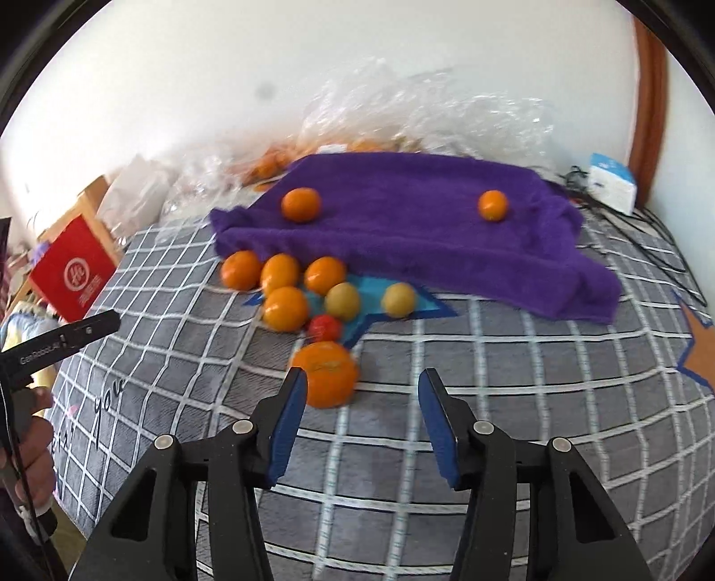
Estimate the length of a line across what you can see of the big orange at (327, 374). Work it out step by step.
True size: about 4.1 cm
Edge pixels: (312, 343), (341, 404)
Size in the image = sqrt((341 - 312)^2 + (404 - 343)^2) = 68 px
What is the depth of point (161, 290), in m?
0.26
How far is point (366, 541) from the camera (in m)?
0.10
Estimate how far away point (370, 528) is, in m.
0.11
